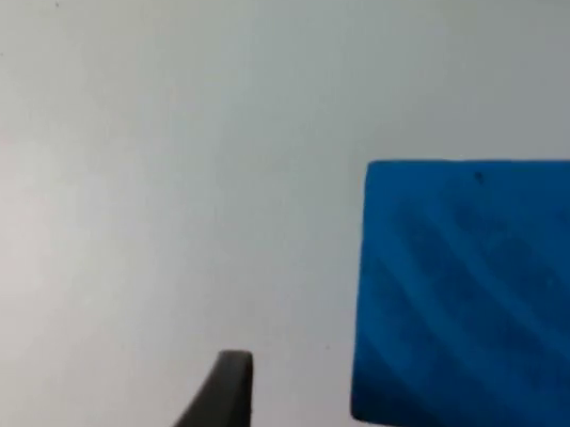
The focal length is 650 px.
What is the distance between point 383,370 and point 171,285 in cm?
9.2

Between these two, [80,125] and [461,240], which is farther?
[80,125]

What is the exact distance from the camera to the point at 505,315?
117mm

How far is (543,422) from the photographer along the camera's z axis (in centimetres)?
11.1

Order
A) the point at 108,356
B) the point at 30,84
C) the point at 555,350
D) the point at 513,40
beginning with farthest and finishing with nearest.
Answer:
the point at 30,84, the point at 108,356, the point at 513,40, the point at 555,350

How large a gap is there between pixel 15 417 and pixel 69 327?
0.110 feet

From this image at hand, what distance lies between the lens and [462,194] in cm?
12.3

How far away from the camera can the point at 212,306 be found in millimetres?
191

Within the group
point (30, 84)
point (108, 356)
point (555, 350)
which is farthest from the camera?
point (30, 84)

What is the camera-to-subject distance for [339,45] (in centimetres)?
19.3

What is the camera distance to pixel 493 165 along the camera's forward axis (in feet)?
0.402

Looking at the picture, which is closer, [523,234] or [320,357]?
[523,234]

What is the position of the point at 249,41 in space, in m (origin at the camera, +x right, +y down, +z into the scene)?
(-0.011, -0.053, 0.202)

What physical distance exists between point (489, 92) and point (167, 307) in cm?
11.0

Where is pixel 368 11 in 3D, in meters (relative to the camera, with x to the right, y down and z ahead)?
(0.024, -0.059, 0.192)

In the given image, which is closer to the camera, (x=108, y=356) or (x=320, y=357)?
(x=320, y=357)

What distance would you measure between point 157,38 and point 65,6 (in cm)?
4.0

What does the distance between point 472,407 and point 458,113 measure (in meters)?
0.089

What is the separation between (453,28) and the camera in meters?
0.183

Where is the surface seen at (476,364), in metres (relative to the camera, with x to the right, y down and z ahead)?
(0.034, 0.027, 0.117)

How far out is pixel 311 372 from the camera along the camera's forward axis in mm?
178

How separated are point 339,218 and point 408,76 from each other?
0.044 m

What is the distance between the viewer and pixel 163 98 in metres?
0.208
